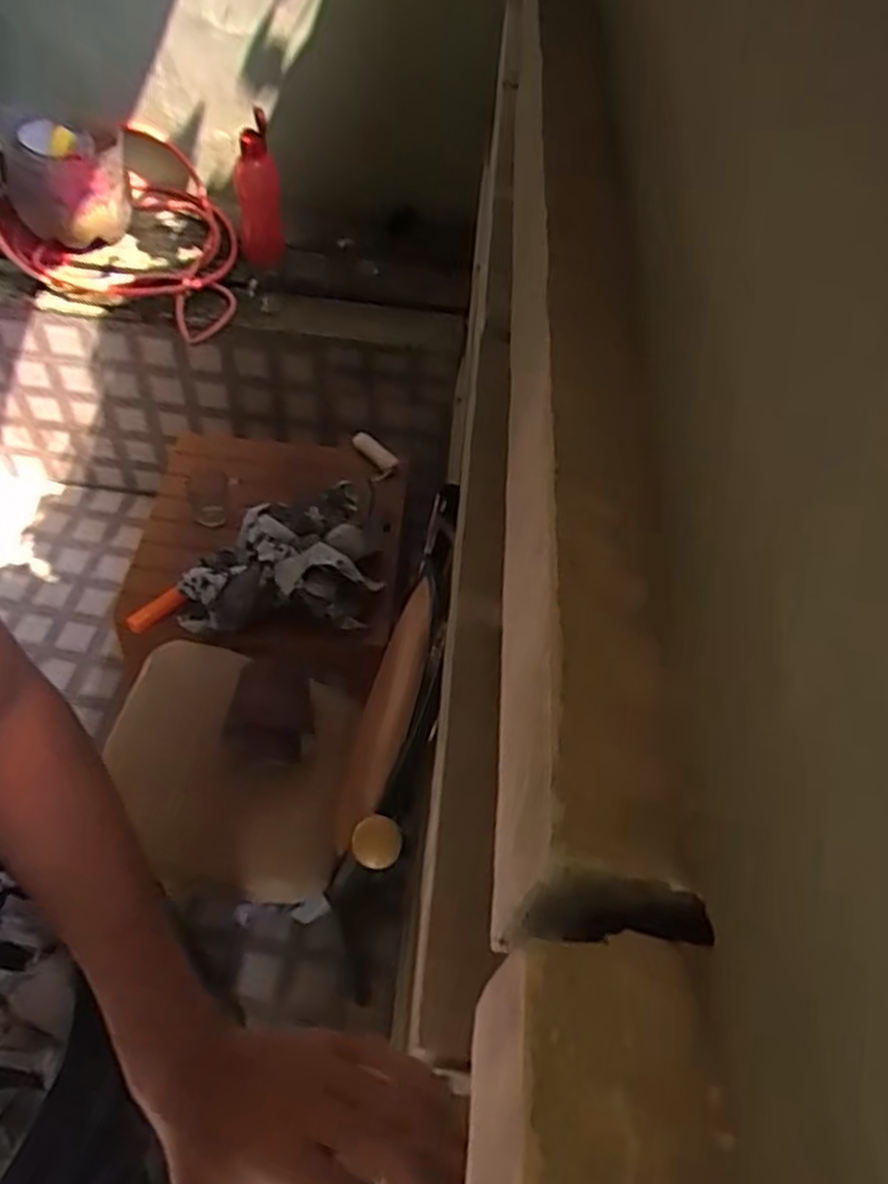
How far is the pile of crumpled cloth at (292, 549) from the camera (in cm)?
131.7
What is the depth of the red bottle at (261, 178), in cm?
161.0
